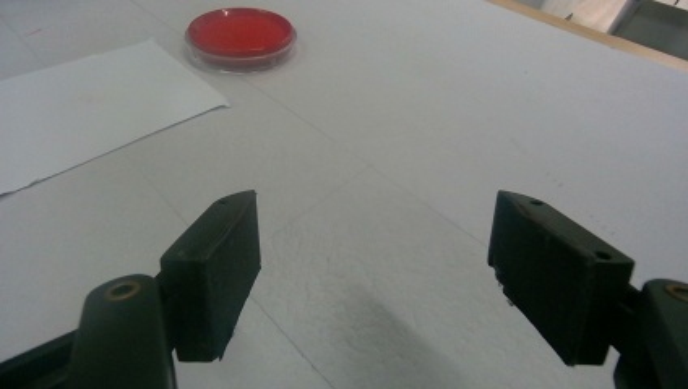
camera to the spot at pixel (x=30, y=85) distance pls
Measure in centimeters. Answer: ~21.6 cm
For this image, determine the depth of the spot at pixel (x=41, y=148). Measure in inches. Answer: ~7.1 in
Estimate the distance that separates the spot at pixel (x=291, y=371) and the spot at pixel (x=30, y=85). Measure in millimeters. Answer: ~237 mm
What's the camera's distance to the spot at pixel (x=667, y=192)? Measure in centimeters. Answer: ~19.9 cm
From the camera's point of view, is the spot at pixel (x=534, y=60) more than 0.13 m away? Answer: yes
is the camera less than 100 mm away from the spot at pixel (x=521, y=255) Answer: yes
